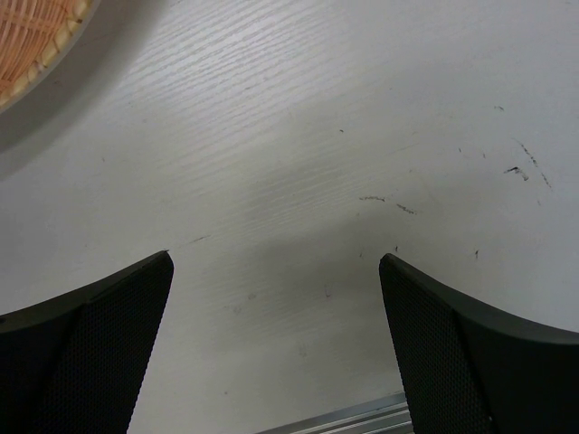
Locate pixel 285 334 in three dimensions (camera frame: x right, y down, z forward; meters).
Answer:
(-0.003, 0.078, 0.244)

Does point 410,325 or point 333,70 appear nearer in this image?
point 410,325

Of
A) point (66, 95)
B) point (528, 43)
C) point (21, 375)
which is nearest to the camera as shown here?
point (21, 375)

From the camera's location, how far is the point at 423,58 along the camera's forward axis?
197mm

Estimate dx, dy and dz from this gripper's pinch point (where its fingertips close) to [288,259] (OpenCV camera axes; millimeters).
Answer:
(5, 8, 81)

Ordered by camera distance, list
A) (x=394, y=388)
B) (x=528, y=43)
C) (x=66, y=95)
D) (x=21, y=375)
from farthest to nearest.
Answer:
(x=394, y=388), (x=66, y=95), (x=528, y=43), (x=21, y=375)

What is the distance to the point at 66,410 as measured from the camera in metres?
0.081

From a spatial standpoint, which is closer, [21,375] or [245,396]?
[21,375]

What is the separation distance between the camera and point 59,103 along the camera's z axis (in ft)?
0.704

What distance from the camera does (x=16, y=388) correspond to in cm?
6.6

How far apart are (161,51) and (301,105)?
0.087 meters

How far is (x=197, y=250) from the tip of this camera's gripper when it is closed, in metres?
0.099

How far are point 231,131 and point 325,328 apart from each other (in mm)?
143

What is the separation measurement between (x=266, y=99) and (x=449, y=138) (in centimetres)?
11.0

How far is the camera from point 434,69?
198 millimetres

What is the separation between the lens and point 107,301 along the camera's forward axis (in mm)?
99

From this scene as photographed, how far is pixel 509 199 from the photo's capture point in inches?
8.40

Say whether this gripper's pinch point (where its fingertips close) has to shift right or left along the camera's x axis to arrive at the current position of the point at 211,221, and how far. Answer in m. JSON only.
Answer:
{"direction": "left", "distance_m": 0.044}

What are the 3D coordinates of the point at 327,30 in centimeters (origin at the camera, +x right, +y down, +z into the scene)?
(2.1, -10.8, 19.7)

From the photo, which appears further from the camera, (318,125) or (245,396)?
(245,396)

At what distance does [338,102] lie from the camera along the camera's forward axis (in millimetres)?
206

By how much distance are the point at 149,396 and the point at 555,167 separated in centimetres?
31.4

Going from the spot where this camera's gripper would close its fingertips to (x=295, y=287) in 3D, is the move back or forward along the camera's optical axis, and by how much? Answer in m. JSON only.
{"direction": "forward", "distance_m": 0.086}

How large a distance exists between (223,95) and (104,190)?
98 millimetres

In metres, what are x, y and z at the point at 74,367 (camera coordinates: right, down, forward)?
(-0.051, 0.035, 0.084)

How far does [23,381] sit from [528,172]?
247 mm

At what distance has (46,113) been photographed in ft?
0.710
